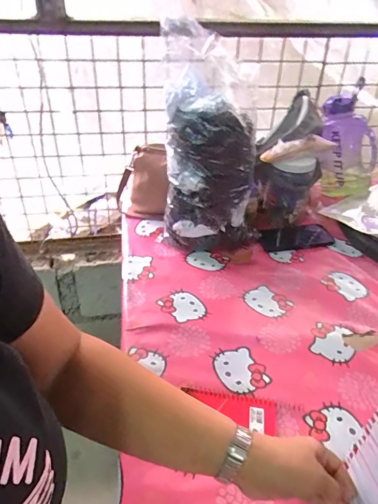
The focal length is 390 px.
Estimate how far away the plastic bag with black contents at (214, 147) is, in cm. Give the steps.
Edge pixels: (189, 18), (193, 250)
Actual size ≈ 45.3 cm
Apparent size = √((193 - 189)² + (250 - 18)²) = 232 px
Distance = focal length × actual size / apparent size = 390 × 45.3 / 232 = 76.2 cm
